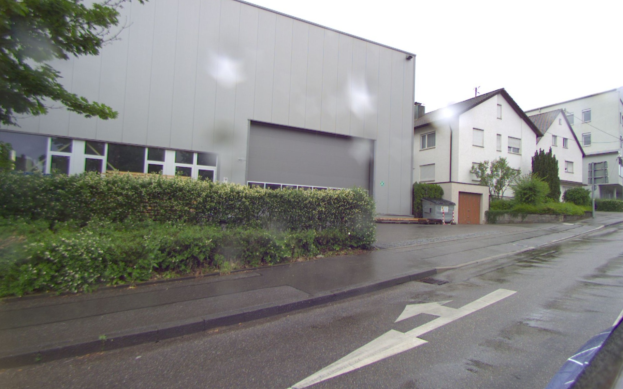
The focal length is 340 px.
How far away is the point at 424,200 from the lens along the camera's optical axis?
2223 centimetres

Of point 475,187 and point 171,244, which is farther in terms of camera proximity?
point 475,187

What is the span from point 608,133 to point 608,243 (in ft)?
155

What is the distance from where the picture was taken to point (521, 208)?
22608 millimetres

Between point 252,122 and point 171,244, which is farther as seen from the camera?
point 252,122

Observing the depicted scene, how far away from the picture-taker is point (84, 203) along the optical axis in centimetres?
666

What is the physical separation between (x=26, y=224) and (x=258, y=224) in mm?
4331

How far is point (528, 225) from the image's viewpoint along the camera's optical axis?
723 inches

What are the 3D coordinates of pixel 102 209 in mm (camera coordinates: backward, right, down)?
(-6794, -4222, 283)

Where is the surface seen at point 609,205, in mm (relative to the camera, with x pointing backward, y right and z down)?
(-41394, 35950, 1308)

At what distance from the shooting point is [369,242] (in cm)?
898

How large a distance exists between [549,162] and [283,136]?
76.9 ft

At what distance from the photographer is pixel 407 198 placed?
72.3 feet

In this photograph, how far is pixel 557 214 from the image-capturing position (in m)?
21.1

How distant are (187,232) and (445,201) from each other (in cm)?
1872

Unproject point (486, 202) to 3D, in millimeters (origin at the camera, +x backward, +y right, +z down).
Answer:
(-24106, 12330, 504)

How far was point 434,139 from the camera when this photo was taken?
97.5 feet

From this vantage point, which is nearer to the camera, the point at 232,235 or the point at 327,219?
the point at 232,235

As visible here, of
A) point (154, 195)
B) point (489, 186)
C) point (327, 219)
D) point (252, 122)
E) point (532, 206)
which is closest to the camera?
point (154, 195)

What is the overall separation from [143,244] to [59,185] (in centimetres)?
249

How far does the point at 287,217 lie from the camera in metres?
8.20

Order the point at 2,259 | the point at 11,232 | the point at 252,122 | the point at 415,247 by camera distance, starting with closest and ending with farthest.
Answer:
the point at 2,259 < the point at 11,232 < the point at 415,247 < the point at 252,122

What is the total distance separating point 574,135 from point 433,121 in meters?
25.3
